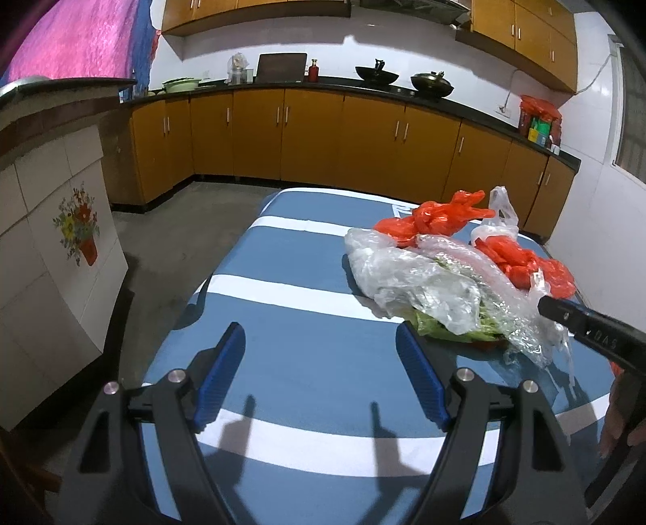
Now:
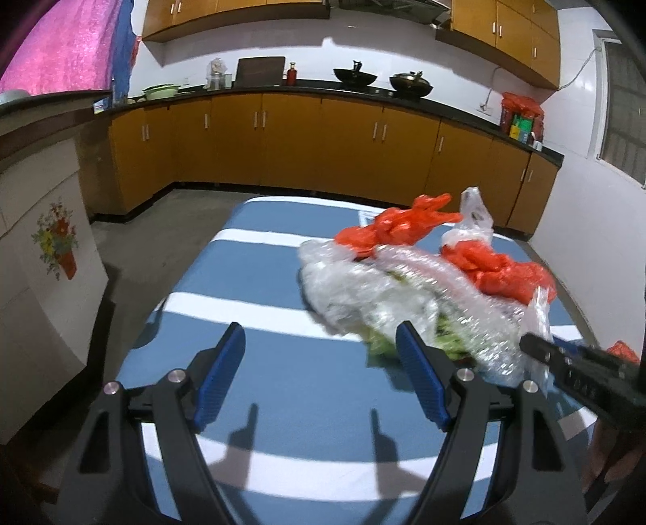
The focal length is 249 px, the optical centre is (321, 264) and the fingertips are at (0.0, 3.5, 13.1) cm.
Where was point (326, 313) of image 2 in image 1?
[375, 296]
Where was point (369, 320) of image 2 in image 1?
[416, 303]
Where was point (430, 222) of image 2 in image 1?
[466, 216]
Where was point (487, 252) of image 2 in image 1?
[515, 247]
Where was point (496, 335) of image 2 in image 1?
[525, 320]
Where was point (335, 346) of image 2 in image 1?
[380, 329]
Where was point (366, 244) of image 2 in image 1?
[404, 234]
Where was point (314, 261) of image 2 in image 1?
[361, 247]
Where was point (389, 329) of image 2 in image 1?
[436, 311]
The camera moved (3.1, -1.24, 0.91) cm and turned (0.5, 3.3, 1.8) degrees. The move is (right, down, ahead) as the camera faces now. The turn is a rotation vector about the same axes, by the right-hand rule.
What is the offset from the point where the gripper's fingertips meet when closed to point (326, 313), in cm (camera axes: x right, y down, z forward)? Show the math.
Same point in image 1: (375, 296)
Lens distortion: small
With the camera's turn undone = (375, 296) rotated by (-0.5, -3.3, -1.8) degrees = (361, 296)
Disparity in x = 361 - 326 = 35 px
Pixels from centre = 361 - 321 = 40 px
Depth = (focal length * move right - pixels from centre * move ahead) / disparity = (249 * 3.1 - 40 * 0.91) / 35 = (771.9 - 36.4) / 35 = 735.5 / 35 = 21.0 cm
Right of the camera: about 0.4 cm
Down from the camera: about 4.3 cm
Offset = (right, down, depth) - fingertips = (0.4, 4.3, 21.0) - (0.0, 3.5, 13.1) = (0.4, 0.8, 7.9) cm
If I closed now, would that point be between the fingertips? no
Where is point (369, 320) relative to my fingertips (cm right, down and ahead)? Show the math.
Same point in image 1: (416, 303)
Lens distortion: too large to triangulate
Depth by eye: about 18.8 cm
Right of the camera: about 3.7 cm
Down from the camera: about 4.4 cm
Offset = (right, down, depth) - fingertips = (3.7, 4.4, 18.8) - (0.0, 3.5, 13.1) = (3.7, 0.9, 5.7) cm
If I closed now, would that point be between the fingertips? no
